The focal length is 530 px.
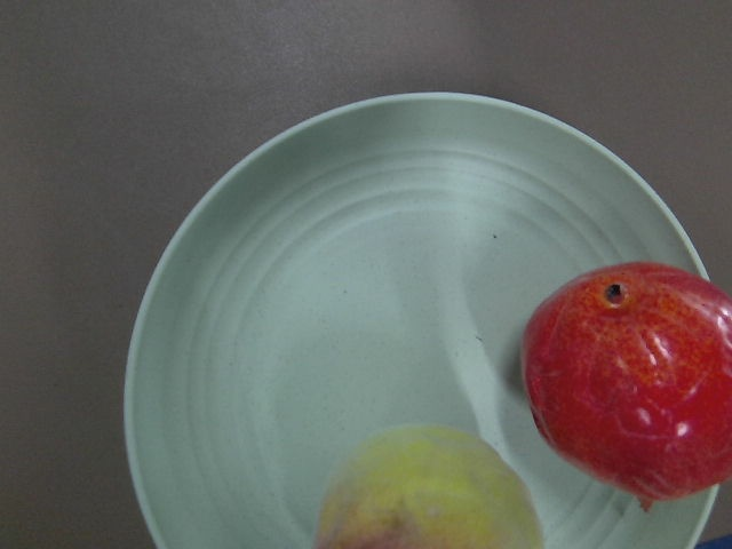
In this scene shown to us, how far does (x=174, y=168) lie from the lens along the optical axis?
0.700 ft

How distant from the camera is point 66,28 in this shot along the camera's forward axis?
20.9cm

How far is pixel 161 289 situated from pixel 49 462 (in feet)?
0.30

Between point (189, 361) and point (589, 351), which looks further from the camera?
point (189, 361)

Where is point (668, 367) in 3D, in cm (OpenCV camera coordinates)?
(8.8, 2.8, 15.3)

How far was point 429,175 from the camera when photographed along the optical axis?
0.21m

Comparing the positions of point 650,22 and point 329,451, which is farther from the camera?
point 650,22

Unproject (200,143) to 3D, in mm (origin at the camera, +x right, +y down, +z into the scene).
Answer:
(-67, -52, 214)

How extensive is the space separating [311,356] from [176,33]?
0.14 meters

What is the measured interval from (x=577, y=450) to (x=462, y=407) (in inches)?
2.12

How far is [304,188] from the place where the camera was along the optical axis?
0.20 meters

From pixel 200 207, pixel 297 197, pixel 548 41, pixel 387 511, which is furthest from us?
pixel 548 41

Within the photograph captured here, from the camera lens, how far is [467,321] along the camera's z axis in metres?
0.22

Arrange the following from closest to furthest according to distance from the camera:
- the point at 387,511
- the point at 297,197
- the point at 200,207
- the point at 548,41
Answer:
the point at 387,511, the point at 200,207, the point at 297,197, the point at 548,41

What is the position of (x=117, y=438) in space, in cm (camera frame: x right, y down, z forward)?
(-10.0, 6.6, 21.1)

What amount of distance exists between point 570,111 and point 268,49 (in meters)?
0.13

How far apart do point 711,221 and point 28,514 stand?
1.028 ft

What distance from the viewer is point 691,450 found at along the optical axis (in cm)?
15.3

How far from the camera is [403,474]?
0.534 ft

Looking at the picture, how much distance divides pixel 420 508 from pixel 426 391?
0.07 metres

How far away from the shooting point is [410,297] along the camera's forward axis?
0.715 ft

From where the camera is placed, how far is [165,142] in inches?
8.38

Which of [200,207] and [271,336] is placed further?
[271,336]
